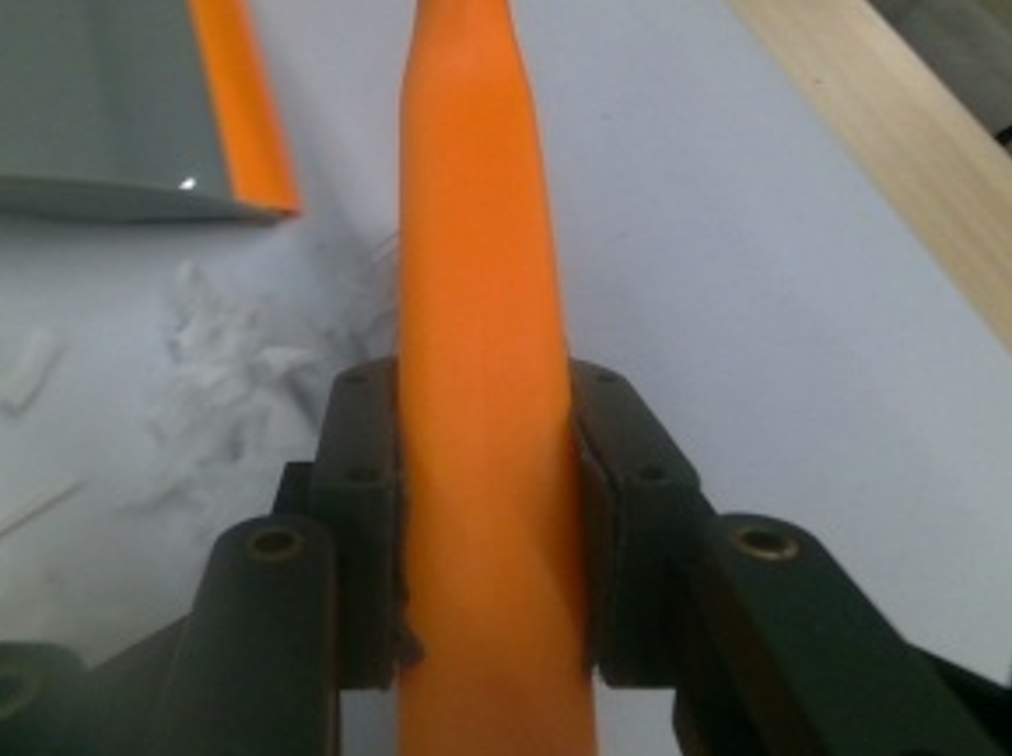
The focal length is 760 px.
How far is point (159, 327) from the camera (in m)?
0.166
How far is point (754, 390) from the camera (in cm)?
18.7
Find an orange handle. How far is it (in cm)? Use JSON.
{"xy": [495, 694], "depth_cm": 7.7}
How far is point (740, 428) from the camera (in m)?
0.182
